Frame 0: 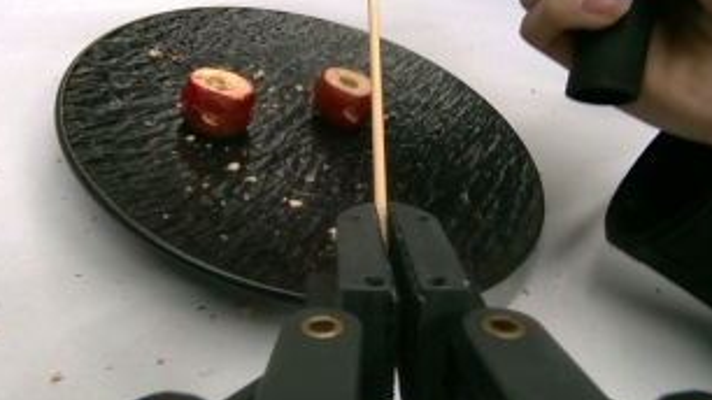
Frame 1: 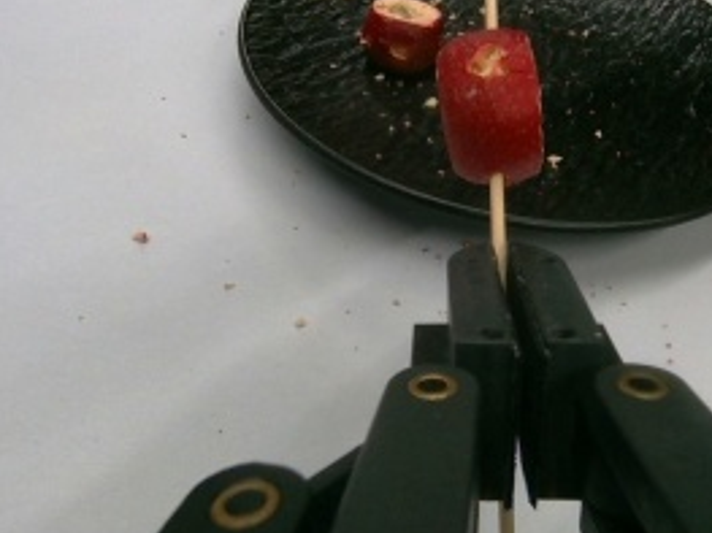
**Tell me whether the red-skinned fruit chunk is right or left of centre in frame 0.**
left

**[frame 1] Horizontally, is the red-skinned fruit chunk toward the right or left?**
right

